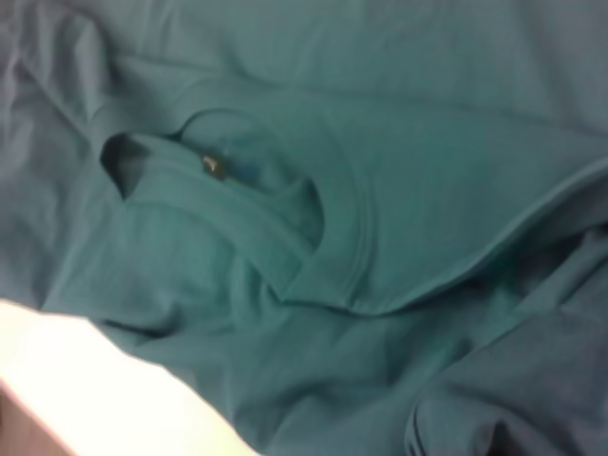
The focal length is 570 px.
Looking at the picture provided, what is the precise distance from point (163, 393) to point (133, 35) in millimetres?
247

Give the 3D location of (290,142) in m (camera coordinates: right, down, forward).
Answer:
(-0.011, -0.049, 0.322)

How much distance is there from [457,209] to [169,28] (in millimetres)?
238

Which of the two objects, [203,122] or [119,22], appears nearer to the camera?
[203,122]

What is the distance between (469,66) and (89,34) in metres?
0.281

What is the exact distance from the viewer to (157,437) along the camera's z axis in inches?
13.18

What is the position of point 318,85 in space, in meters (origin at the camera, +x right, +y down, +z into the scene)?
(0.005, -0.081, 0.323)

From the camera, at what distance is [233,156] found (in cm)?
34.3

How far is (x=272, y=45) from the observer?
344 mm

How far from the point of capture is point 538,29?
26.7 centimetres

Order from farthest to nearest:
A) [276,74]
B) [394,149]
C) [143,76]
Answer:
1. [143,76]
2. [276,74]
3. [394,149]

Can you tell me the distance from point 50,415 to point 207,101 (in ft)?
0.758

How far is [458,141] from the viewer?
0.897 feet

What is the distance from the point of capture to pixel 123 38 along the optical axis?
0.414 m

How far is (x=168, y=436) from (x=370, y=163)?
0.629 ft

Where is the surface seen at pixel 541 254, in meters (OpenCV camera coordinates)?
(0.104, 0.011, 0.260)

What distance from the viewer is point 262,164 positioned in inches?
13.06

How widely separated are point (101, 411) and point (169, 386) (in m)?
0.058

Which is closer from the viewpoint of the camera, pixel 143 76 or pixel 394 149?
pixel 394 149

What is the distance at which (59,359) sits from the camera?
1.277 feet

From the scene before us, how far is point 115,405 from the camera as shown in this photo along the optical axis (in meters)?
0.356

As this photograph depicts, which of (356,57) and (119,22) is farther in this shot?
(119,22)

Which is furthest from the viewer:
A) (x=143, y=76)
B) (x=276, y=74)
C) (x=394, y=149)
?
(x=143, y=76)
